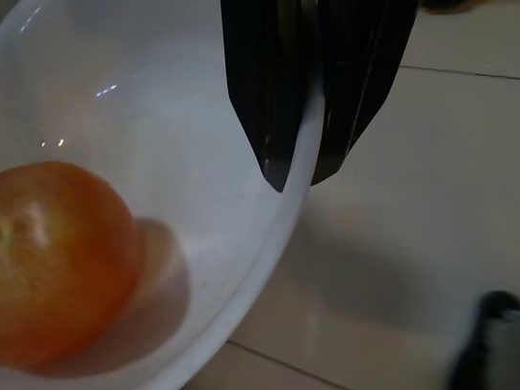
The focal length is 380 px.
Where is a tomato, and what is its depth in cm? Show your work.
Position in the image: (39, 264)
Edge pixels: (47, 162), (47, 364)
Apparent size = 364 - 162 = 202 px
Real size ~ 6.4 cm
Depth = focal length * real size / apparent size = 380 * 6.4 / 202 = 12.0 cm
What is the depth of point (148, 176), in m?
0.153
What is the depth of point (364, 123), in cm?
7.7
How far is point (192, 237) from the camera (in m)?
0.135
